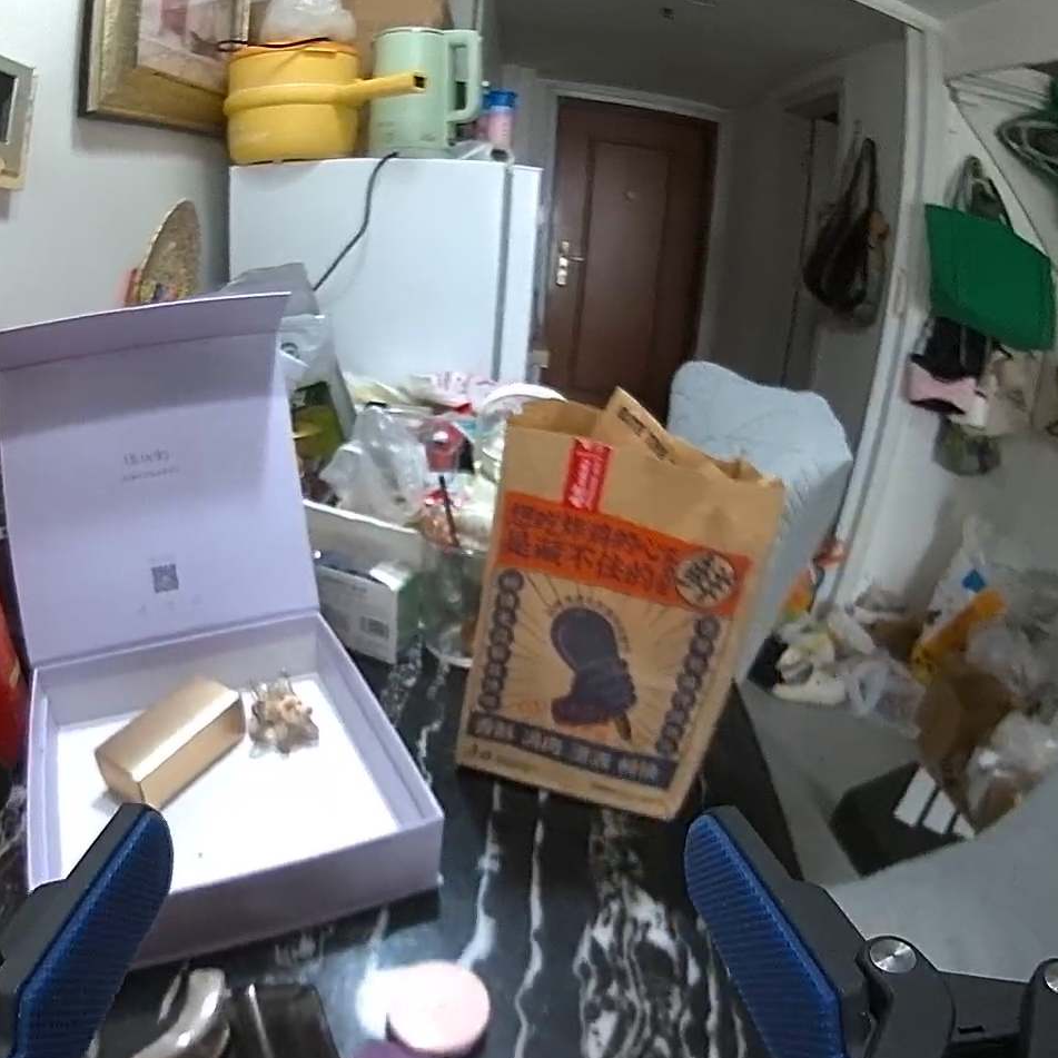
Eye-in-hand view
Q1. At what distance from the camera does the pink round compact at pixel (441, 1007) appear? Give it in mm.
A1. 287 millimeters.

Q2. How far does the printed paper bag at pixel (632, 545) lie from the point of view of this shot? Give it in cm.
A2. 34.7 centimeters from the camera.

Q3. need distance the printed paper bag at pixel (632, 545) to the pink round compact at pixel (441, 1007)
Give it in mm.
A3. Straight line: 251 millimeters.

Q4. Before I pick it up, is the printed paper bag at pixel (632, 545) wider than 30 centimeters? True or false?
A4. False

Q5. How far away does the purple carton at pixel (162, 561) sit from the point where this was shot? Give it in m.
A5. Close to 0.463 meters.

